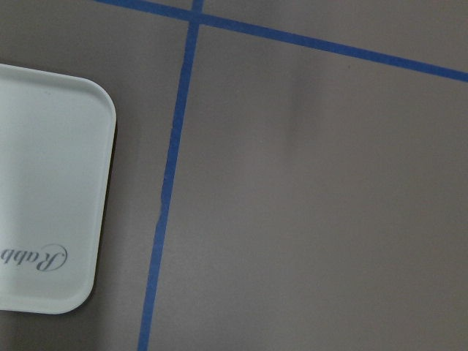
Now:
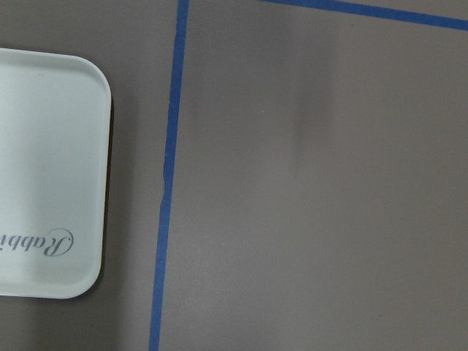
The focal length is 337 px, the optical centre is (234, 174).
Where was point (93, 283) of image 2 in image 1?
[85, 300]
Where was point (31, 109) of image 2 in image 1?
[34, 125]
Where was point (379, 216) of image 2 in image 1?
[360, 245]
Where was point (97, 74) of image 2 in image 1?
[103, 97]
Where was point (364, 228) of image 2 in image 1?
[346, 255]
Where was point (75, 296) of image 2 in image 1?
[66, 312]
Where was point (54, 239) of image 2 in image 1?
[48, 254]
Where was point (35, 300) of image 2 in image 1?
[24, 314]
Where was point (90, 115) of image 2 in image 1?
[93, 135]
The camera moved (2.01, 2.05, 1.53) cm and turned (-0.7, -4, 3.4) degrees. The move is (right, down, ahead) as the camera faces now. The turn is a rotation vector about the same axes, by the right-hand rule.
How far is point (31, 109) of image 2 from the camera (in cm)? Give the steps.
Match in image 1: (34, 125)
Lens distortion: small
Without the rotation = (34, 125) rotated by (0.7, 4, -3.4) degrees = (62, 134)
Shift in x = 62 − 31 = 31 px
Pixels from centre = 62 − 234 = -172 px
Depth = (focal length × move right − pixels from centre × move ahead) / shift = (337 × 2.01 − (-172) × 1.53) / 31 = (677.37 − (-263.16)) / 31 = 940.53 / 31 = 30.3 cm
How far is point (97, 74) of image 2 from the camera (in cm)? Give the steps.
Match in image 1: (103, 97)
Lens distortion: small
Without the rotation = (103, 97) rotated by (0.7, 4, -3.4) degrees = (125, 102)
Shift in x = 125 − 97 = 28 px
Pixels from centre = 125 − 234 = -109 px
Depth = (focal length × move right − pixels from centre × move ahead) / shift = (337 × 2.01 − (-109) × 1.53) / 28 = (677.37 − (-166.77)) / 28 = 844.14 / 28 = 30.1 cm
